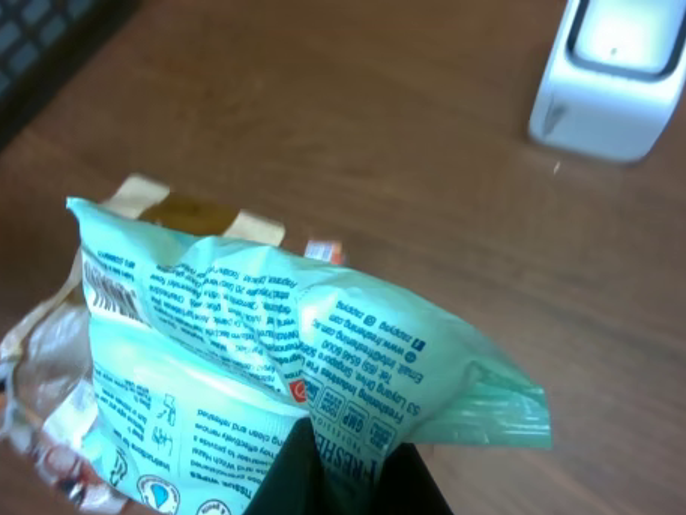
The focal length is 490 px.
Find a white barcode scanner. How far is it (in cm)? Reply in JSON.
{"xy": [626, 39], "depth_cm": 33.0}
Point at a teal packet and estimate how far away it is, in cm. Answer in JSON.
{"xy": [249, 338], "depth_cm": 9.5}
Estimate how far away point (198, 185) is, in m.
0.411
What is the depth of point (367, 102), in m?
0.424
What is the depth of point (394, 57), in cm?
43.9
